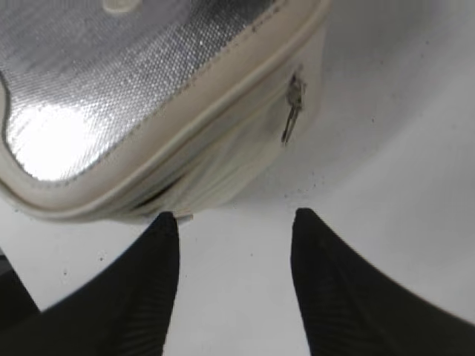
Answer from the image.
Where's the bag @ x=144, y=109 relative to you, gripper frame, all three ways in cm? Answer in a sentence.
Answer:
The fingertips need to go 2.7 cm left, 4.3 cm up and 0.7 cm forward.
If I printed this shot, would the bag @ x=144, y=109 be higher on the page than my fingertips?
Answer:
Yes.
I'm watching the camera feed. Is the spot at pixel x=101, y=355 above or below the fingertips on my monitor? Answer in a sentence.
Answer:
In the photo, the spot at pixel x=101, y=355 is below the fingertips.
